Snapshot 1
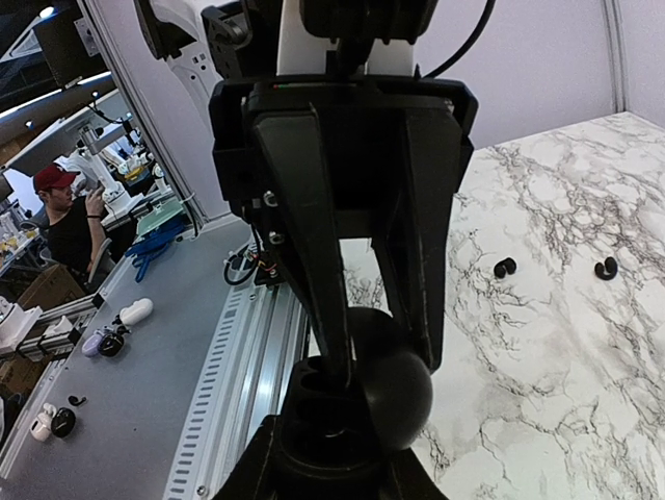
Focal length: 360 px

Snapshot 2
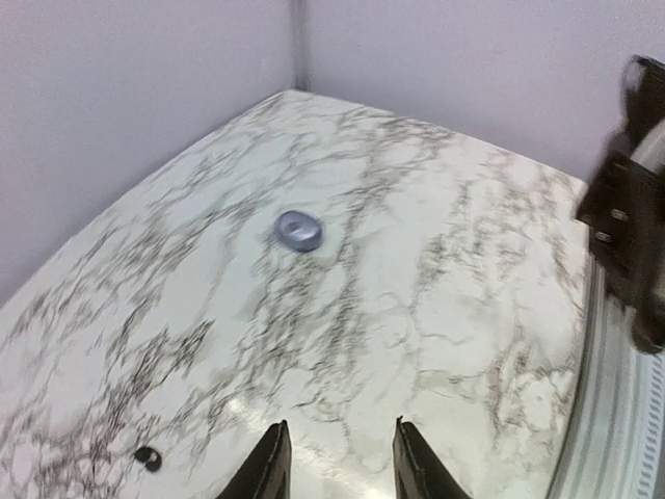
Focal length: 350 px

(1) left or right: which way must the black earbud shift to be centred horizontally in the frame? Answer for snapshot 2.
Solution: right
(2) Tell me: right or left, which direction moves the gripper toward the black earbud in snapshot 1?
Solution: right
